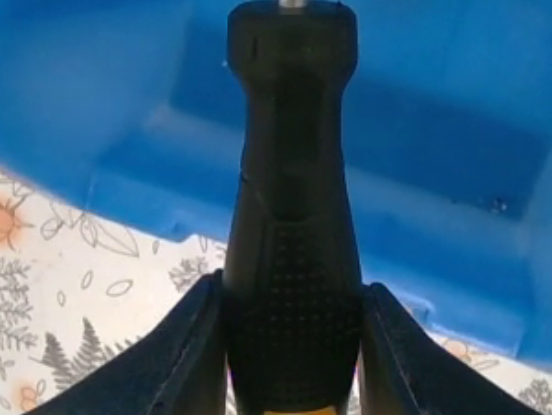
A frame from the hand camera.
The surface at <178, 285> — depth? 27.6 centimetres
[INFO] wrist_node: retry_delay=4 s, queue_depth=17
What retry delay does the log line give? 4 s
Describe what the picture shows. A black tool handle is held between dark gripper jaws, above a blue plastic object on a white surface printed with plants.
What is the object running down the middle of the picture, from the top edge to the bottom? It is a black tool handle with a dotted grip, which looks like a screwdriver's.
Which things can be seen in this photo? black tool handle, blue plastic object, patterned surface, gripper jaws
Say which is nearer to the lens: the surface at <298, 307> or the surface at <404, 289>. the surface at <298, 307>
